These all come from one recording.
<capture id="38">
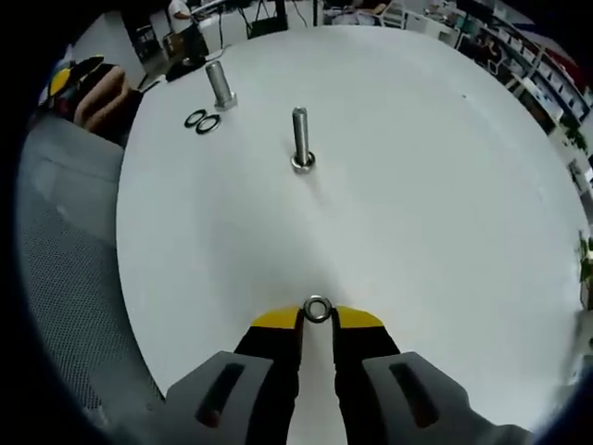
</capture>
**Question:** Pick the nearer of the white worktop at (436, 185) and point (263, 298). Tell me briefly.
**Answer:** Point (263, 298), by the look of it.

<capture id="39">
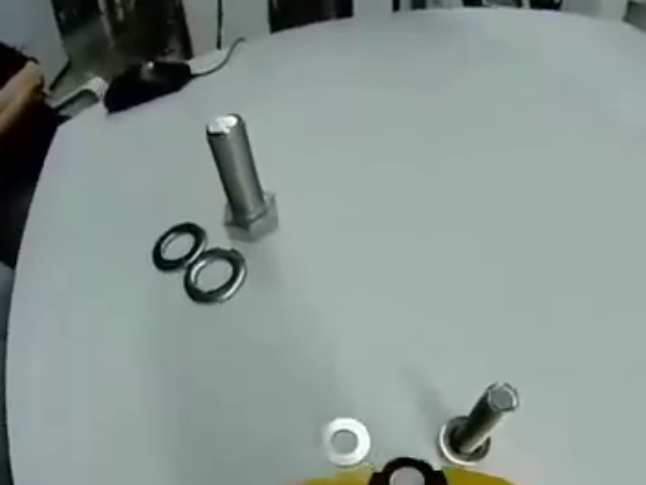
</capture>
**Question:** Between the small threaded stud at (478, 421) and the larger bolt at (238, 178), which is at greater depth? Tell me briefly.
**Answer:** Probably the larger bolt.

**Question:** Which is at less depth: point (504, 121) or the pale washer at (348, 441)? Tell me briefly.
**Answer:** The nearer one is the pale washer at (348, 441).

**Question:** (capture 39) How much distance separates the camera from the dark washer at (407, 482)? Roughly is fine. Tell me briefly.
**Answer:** About 0.12 meters.

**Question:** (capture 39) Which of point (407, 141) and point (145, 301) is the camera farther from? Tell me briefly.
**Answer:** Point (407, 141) sits farther back.

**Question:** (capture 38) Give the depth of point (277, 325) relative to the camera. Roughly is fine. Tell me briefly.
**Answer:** Looks like 0.08 meters.

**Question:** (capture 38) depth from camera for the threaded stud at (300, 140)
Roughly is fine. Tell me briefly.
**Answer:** 0.13 meters or so.

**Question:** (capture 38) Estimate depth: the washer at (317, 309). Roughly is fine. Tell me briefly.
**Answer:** The camera is 0.12 meters from the washer at (317, 309).

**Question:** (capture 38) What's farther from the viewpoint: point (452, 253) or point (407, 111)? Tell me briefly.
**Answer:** Point (407, 111), it's more distant.

